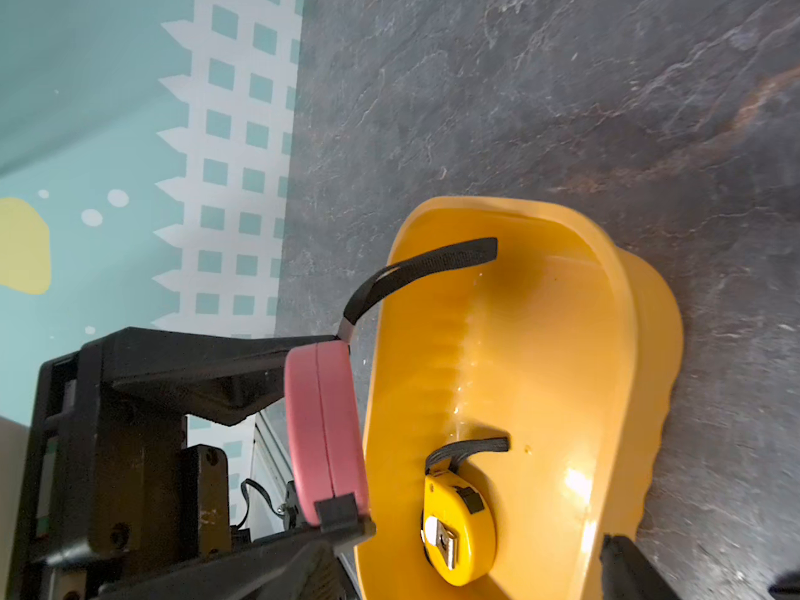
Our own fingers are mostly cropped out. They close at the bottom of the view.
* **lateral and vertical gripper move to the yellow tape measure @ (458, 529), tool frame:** 0.005 m to the left, then 0.128 m down
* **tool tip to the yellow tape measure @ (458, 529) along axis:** 0.119 m
